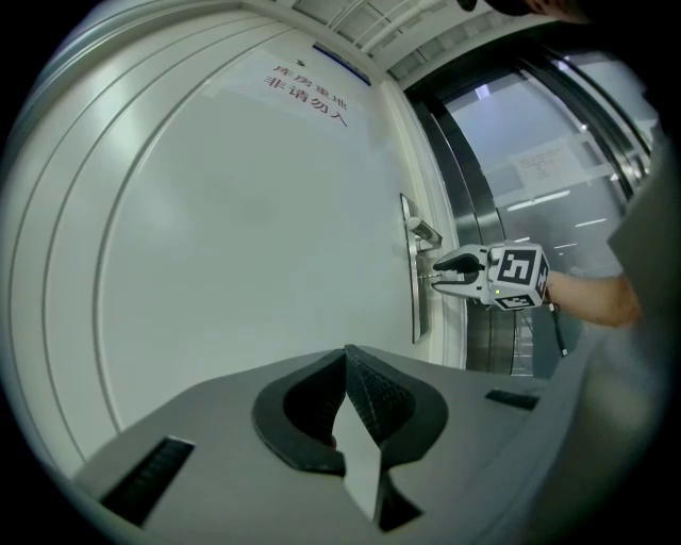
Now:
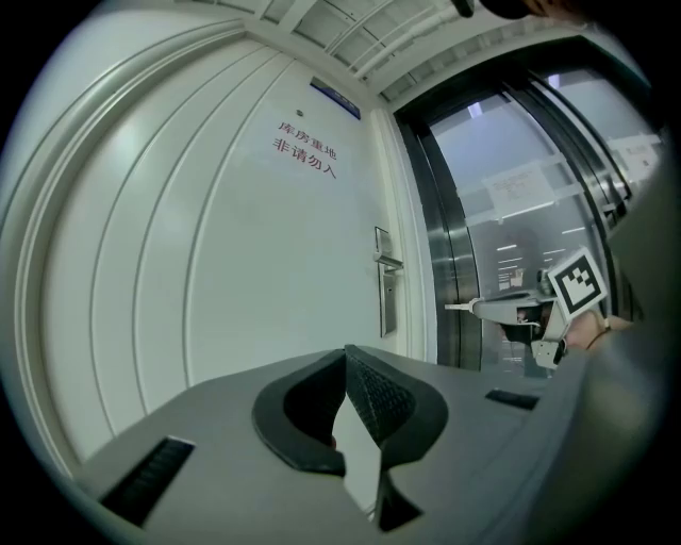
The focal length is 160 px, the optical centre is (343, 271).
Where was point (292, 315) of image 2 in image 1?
[275, 316]
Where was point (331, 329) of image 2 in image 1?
[346, 338]
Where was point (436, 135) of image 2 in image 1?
[453, 112]
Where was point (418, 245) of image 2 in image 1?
[450, 224]
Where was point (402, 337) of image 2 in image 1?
[437, 342]
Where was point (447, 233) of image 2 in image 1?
[475, 218]
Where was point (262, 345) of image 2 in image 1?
[218, 372]
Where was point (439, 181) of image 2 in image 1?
[461, 159]
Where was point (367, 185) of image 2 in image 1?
[386, 147]
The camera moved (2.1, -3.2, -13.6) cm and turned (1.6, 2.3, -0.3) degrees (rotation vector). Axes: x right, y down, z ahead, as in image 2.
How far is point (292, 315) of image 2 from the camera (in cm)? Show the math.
In image 1: (275, 316)
Lens distortion: small
With the camera's turn undone = (275, 316) rotated by (-1.6, -2.3, 0.3) degrees = (266, 321)
Disparity in x = 266 - 292 = -26 px
Pixels from centre = 266 - 343 = -77 px
Depth = (focal length * move right - pixels from centre * move ahead) / disparity = (160 * 2.1 - (-77) * (-13.6)) / (-26) = (336 - 1047.2) / (-26) = -711.2 / (-26) = 27.4 cm
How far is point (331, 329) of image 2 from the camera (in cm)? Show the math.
In image 1: (346, 338)
Lens distortion: small
With the camera's turn undone = (346, 338) rotated by (-1.6, -2.3, 0.3) degrees = (339, 343)
Disparity in y = 343 - 329 = 14 px
Pixels from centre = 343 - 271 = 72 px
Depth = (focal length * move down - pixels from centre * move ahead) / disparity = (160 * (-3.2) - 72 * (-13.6)) / 14 = (-512 - (-979.2)) / 14 = 467.2 / 14 = 33.4 cm
